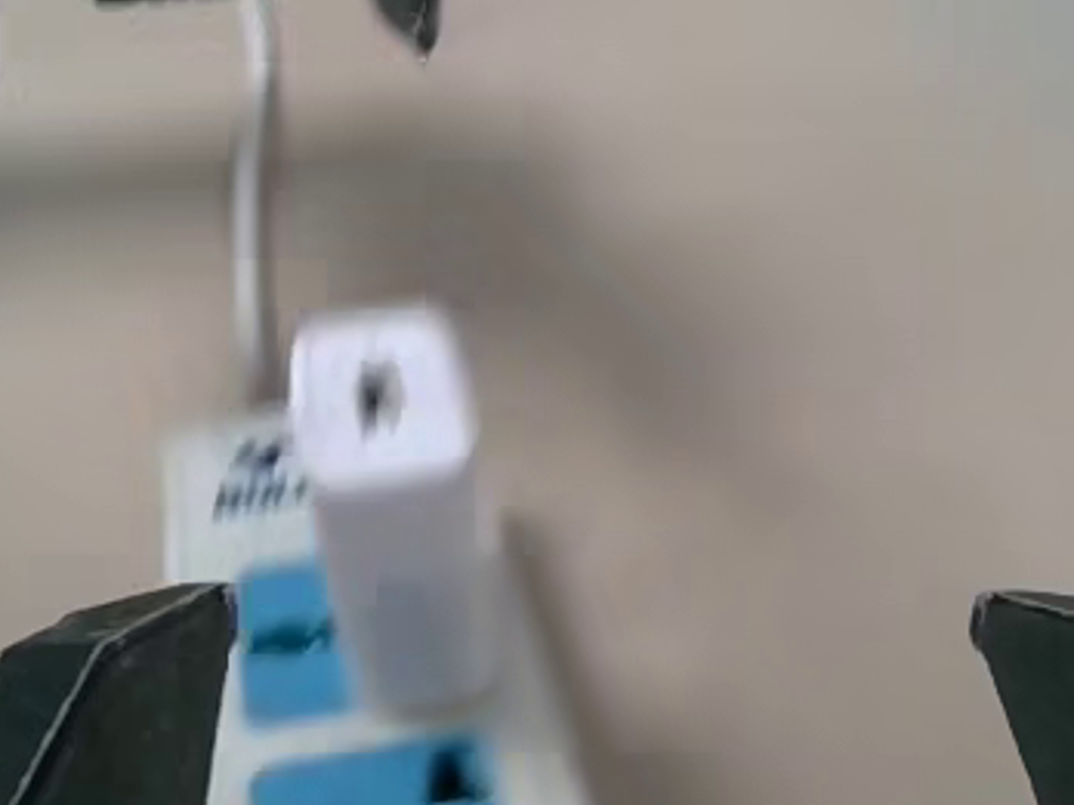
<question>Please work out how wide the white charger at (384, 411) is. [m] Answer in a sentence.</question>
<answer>The width of the white charger at (384, 411) is 0.022 metres.</answer>
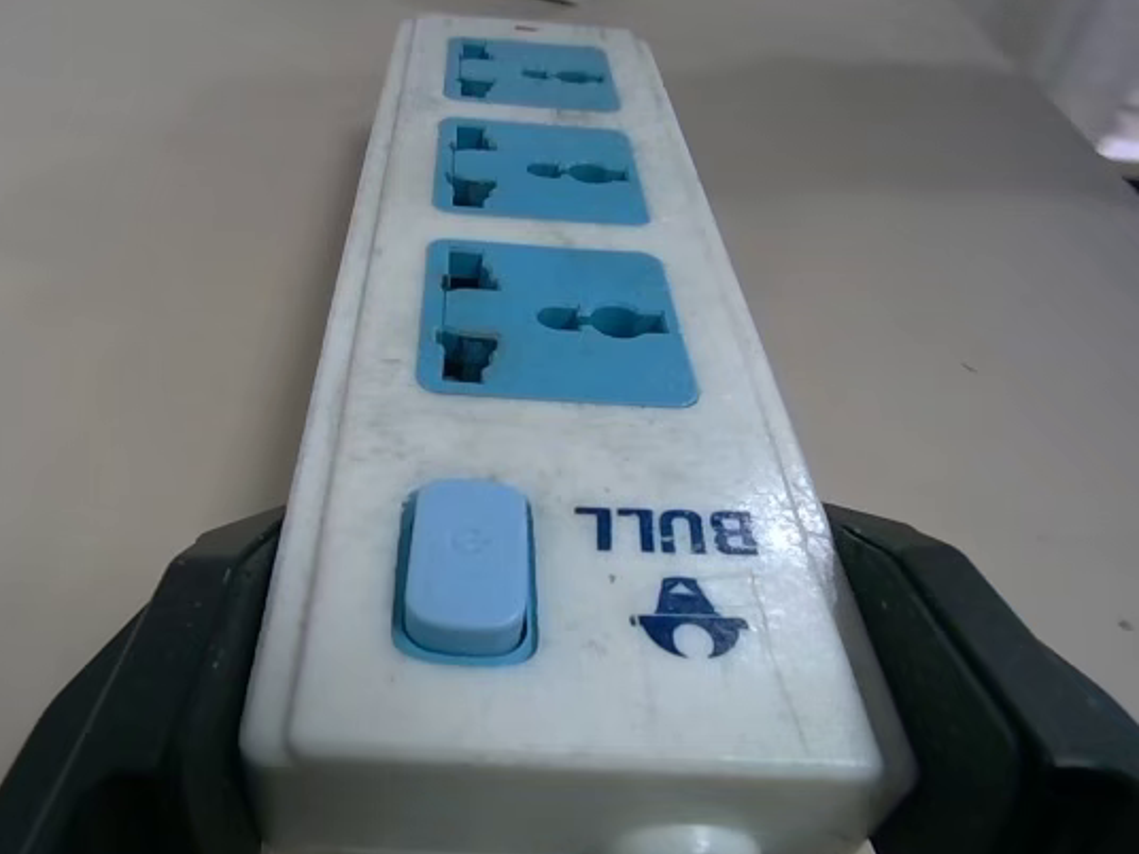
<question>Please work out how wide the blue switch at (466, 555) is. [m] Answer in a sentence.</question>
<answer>The width of the blue switch at (466, 555) is 0.012 metres.</answer>
